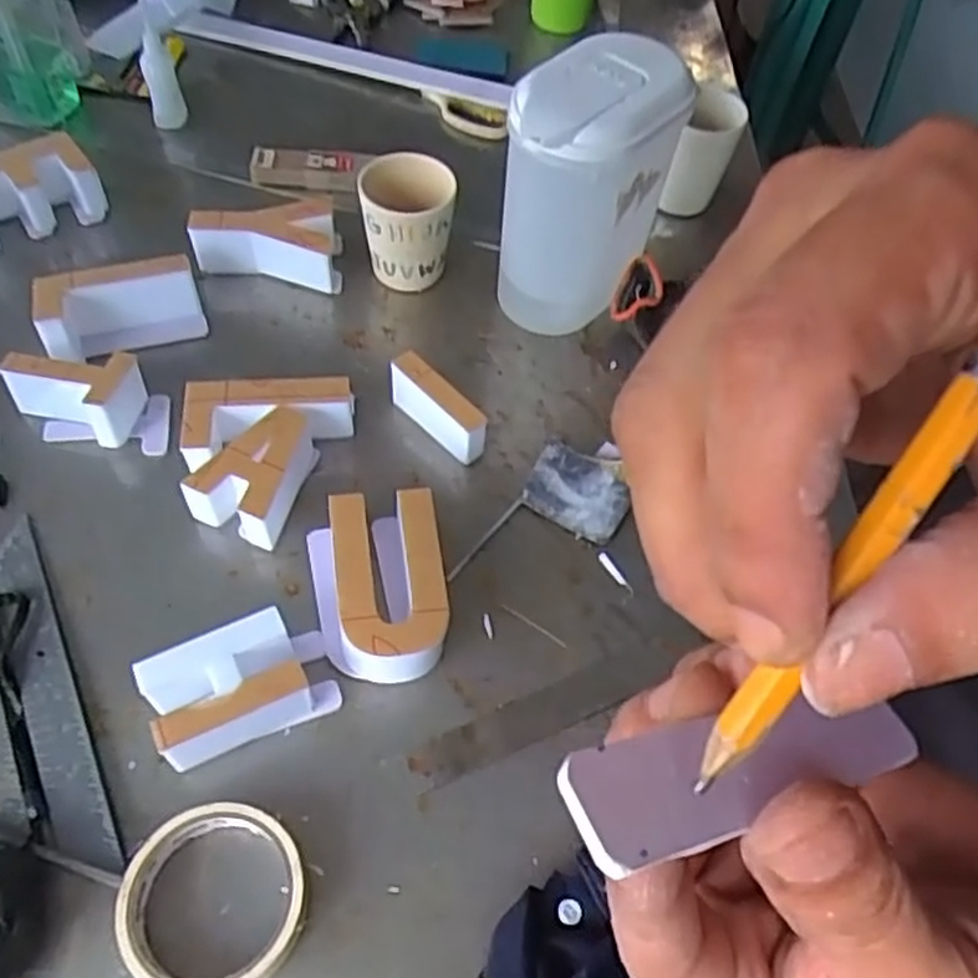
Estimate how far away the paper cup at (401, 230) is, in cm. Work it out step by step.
Edge pixels: (404, 151), (404, 293)
Physical size ≈ 11.4 cm
Size in the image = 293 − 151 = 142 px
Focal length ≈ 840 px
Distance from the camera = focal length × physical size ÷ size in the image = 840 × 11.4 ÷ 142 = 67.4 cm
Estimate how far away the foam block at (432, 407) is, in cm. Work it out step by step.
Edge pixels: (389, 364), (484, 449)
Physical size ≈ 9.1 cm
Size in the image = √((484 − 389)² + (449 − 364)²) = 127 px
Distance from the camera = focal length × physical size ÷ size in the image = 840 × 9.1 ÷ 127 = 60.2 cm
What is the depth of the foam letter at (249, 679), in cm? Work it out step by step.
Edge pixels: (150, 722), (324, 653)
Physical size ≈ 10.7 cm
Size in the image = √((324 − 150)² + (722 − 653)²) = 187 px
Distance from the camera = focal length × physical size ÷ size in the image = 840 × 10.7 ÷ 187 = 48.1 cm
